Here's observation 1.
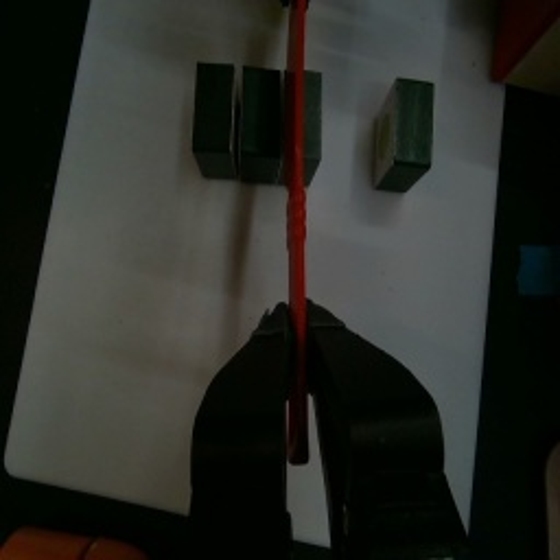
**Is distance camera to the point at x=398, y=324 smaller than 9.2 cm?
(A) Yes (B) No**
(B) No

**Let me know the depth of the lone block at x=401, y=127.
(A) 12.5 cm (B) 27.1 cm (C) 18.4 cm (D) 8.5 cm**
(C) 18.4 cm

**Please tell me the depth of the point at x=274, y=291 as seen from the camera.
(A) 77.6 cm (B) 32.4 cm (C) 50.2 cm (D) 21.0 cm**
(D) 21.0 cm

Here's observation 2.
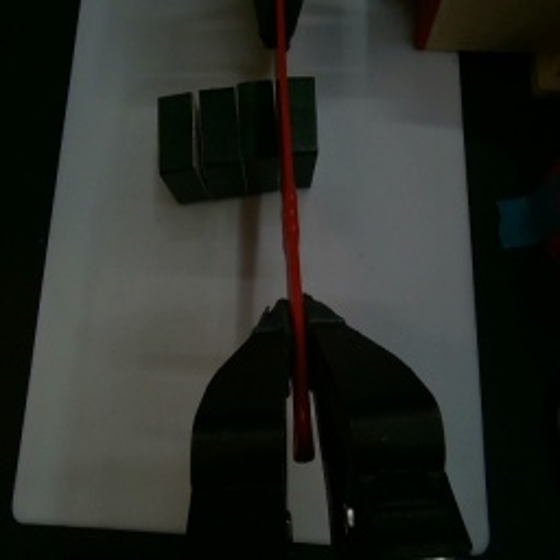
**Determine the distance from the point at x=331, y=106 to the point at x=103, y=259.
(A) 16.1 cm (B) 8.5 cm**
(A) 16.1 cm

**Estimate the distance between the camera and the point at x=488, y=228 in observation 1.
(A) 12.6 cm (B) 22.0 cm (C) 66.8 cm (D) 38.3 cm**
(B) 22.0 cm

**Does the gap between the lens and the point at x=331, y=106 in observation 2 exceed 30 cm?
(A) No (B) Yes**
(A) No

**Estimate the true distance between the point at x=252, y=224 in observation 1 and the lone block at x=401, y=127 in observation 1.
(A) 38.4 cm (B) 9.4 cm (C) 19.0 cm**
(B) 9.4 cm

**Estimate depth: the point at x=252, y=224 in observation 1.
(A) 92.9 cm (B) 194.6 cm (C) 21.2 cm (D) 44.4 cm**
(C) 21.2 cm

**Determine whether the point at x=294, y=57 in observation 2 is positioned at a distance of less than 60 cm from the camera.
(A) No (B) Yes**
(B) Yes

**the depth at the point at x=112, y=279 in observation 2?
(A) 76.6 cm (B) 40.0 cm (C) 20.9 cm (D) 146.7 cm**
(C) 20.9 cm

